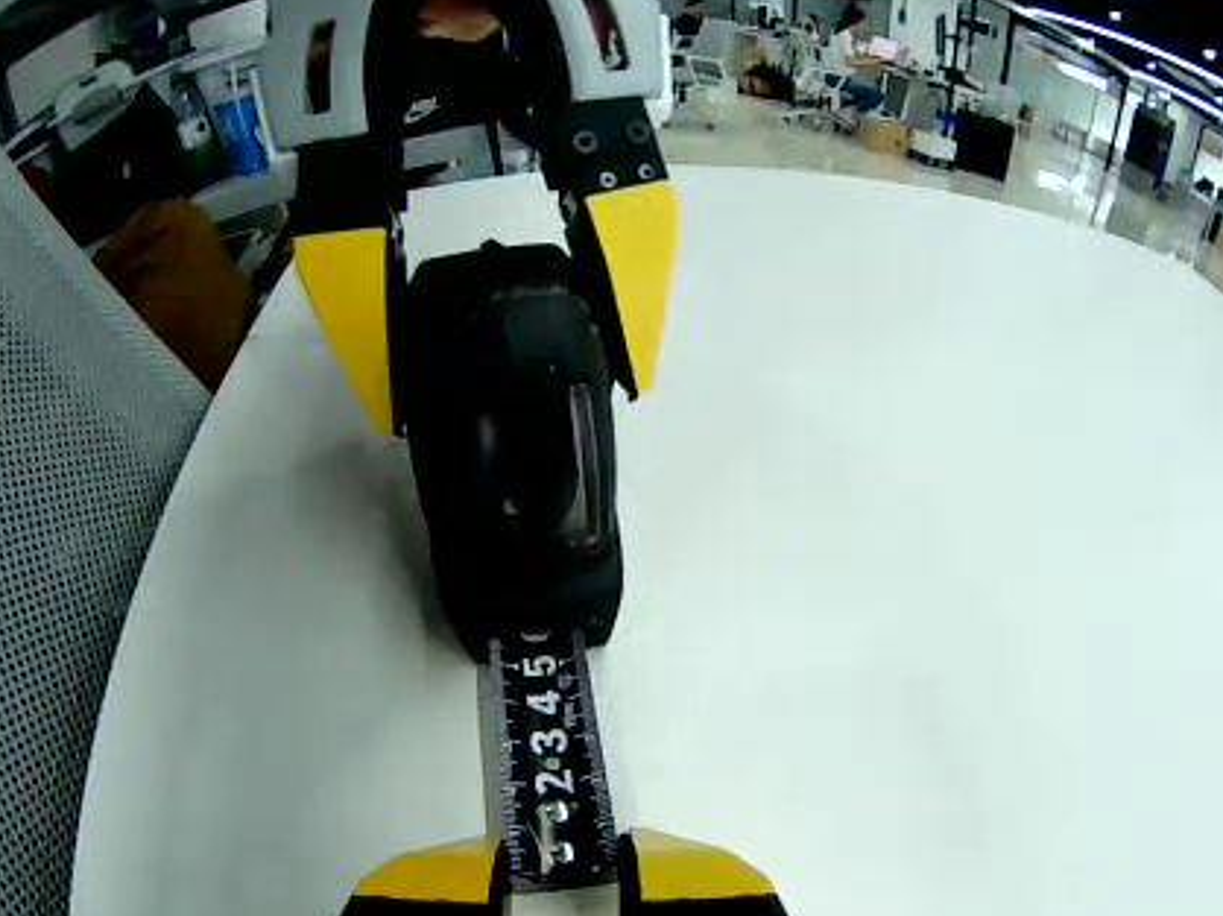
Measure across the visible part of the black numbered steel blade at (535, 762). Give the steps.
True span ~ 2.3 cm
Opposite edges: (499, 769), (600, 752)
Apparent span = sqrt((600 - 499)**2 + (769 - 752)**2) = 102 px
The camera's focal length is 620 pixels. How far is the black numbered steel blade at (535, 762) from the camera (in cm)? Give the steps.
Depth = focal length * true span / apparent span = 620 * 2.3 / 102 = 14.0 cm
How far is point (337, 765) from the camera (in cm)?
14.3
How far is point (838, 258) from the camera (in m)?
0.32
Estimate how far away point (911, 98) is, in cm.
305.6
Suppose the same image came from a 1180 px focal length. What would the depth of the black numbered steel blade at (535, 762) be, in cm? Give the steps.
Depth = focal length * true span / apparent span = 1180 * 2.3 / 102 = 26.6 cm
